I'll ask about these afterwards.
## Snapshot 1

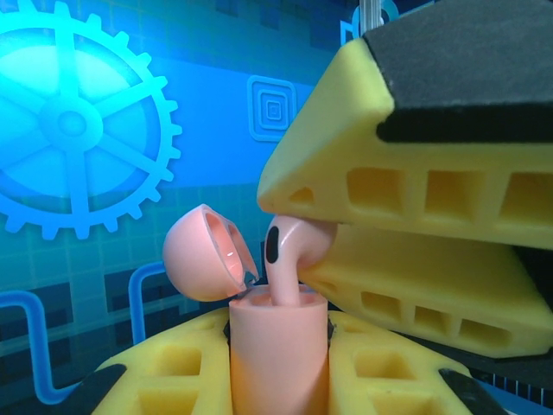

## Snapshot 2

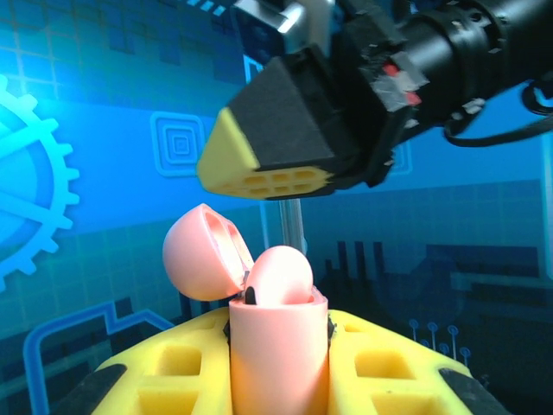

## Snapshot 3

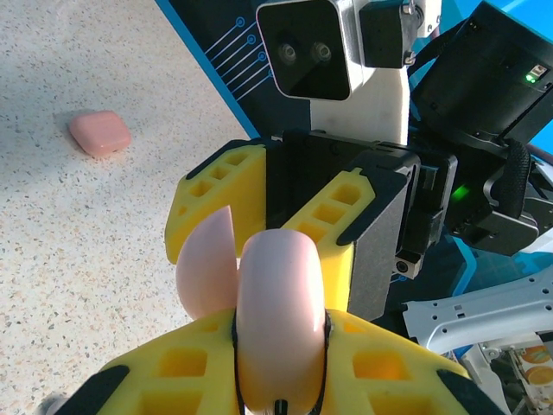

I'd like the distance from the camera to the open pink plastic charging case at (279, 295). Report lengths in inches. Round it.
3

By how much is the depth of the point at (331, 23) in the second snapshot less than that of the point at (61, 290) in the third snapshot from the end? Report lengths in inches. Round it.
10

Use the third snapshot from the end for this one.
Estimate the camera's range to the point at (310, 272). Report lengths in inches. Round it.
3

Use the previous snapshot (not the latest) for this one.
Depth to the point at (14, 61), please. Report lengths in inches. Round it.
17

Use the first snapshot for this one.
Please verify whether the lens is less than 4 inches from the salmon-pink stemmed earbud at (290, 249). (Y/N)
Y

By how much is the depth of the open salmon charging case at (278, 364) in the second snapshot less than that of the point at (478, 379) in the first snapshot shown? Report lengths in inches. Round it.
24

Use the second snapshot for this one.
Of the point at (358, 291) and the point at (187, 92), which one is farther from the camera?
point at (358, 291)

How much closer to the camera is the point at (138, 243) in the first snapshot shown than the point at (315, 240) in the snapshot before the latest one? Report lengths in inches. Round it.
13

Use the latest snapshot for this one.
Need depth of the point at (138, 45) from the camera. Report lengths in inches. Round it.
19

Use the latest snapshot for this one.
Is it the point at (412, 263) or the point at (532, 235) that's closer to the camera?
point at (412, 263)

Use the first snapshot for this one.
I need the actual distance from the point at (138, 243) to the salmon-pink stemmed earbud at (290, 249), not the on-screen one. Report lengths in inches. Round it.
18

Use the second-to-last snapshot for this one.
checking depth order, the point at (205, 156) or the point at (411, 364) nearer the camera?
point at (411, 364)

